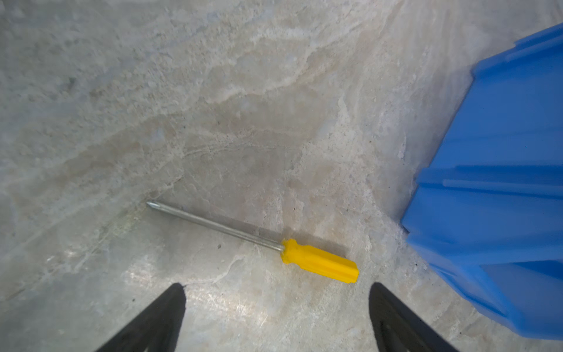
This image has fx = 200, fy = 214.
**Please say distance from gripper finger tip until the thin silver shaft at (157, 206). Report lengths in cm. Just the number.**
8.7

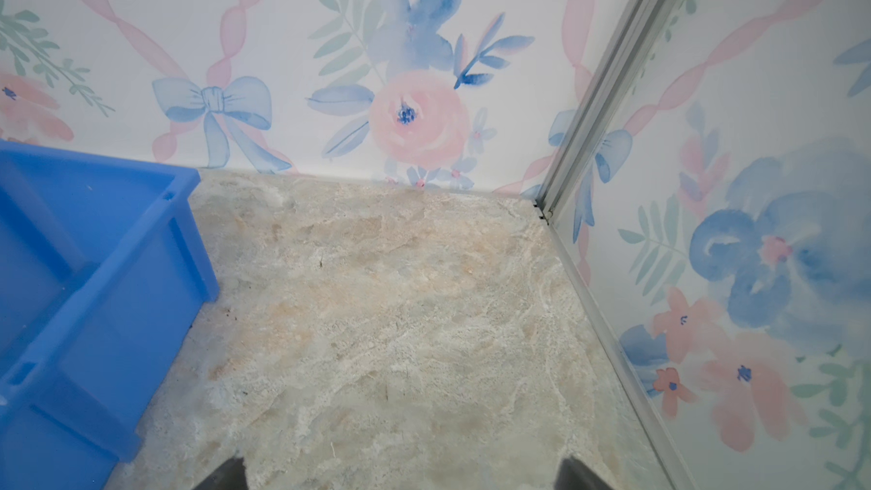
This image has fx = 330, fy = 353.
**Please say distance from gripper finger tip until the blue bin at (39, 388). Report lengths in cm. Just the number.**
18.8

